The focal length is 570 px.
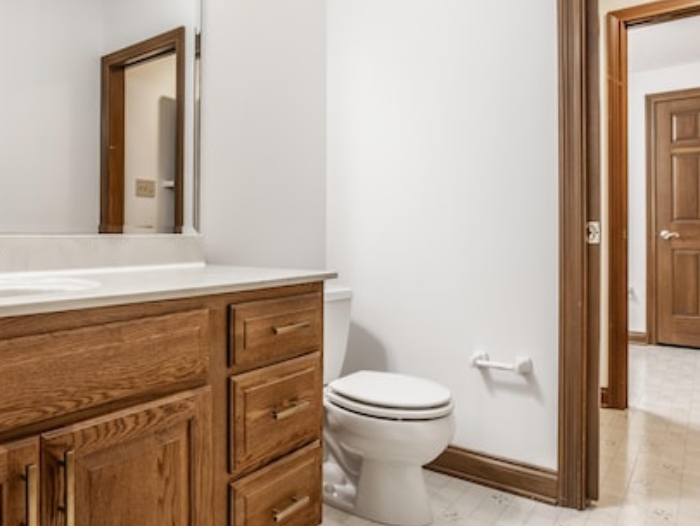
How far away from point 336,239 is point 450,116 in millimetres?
679

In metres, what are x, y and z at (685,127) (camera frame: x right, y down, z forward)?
(2.55, -1.05, 4.67)

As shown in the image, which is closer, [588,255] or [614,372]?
[588,255]

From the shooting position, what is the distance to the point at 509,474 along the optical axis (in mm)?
2031

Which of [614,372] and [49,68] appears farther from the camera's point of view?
[614,372]

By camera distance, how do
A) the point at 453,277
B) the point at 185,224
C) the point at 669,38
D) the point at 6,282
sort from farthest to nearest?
the point at 669,38
the point at 453,277
the point at 185,224
the point at 6,282

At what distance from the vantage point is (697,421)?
114 inches

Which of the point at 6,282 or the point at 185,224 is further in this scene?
the point at 185,224

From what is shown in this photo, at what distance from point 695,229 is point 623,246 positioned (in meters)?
2.17

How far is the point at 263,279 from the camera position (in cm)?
132

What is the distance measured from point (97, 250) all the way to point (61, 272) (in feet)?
0.42

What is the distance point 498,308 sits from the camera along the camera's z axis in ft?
6.74

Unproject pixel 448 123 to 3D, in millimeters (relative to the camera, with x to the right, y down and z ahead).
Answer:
(354, -512, 2119)

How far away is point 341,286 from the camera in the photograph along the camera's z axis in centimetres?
236

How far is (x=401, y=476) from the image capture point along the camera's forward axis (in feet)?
5.86

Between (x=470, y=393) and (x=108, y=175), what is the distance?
4.75 ft

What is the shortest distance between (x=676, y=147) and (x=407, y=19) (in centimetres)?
337

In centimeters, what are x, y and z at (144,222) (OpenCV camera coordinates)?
(-64, -13, 169)

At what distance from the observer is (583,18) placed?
187 cm

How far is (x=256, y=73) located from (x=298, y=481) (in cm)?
140

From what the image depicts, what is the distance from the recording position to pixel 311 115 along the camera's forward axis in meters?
2.34

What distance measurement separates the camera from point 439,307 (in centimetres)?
218

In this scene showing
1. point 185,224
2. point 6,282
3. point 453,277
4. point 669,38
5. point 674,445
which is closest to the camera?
point 6,282
